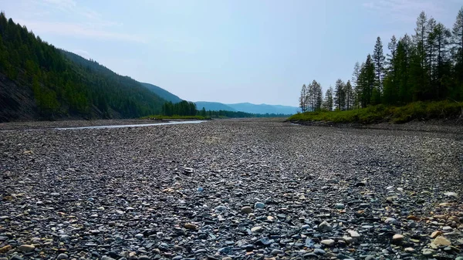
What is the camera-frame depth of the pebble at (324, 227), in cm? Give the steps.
Edges: (317, 227), (332, 227)
Physical size across the view ≈ 32.7 cm
Size in the image = 332 − 317 = 15 px
Focal length ≈ 270 px
Distance from the camera = focal length × physical size ÷ size in the image = 270 × 32.7 ÷ 15 = 588.6 cm
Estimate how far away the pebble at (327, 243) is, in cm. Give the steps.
Edges: (320, 242), (334, 242)
Physical size across the view ≈ 28.5 cm
Size in the image = 334 − 320 = 14 px
Distance from the camera = focal length × physical size ÷ size in the image = 270 × 28.5 ÷ 14 = 549.6 cm
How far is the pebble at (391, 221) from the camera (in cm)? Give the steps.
Edges: (384, 220), (398, 221)
Physical size across the view ≈ 31.8 cm
Size in the image = √((398 − 384)² + (221 − 220)²) = 14 px
Distance from the camera = focal length × physical size ÷ size in the image = 270 × 31.8 ÷ 14 = 613.3 cm
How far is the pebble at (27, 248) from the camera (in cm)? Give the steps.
Edges: (17, 248), (35, 248)
Physical size across the view ≈ 31.8 cm
Size in the image = 35 − 17 = 18 px
Distance from the camera = focal length × physical size ÷ size in the image = 270 × 31.8 ÷ 18 = 477.0 cm
